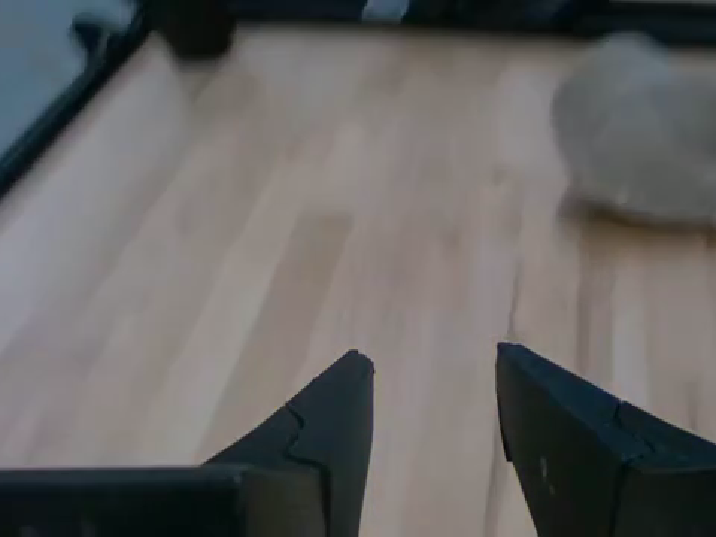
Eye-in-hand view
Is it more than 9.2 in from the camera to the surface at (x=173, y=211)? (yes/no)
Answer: Yes.
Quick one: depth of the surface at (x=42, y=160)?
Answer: 20.0 in.
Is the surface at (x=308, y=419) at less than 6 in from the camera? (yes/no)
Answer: Yes.
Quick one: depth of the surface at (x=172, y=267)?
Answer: 16.1 in.
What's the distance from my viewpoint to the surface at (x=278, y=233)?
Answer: 16.4 in.
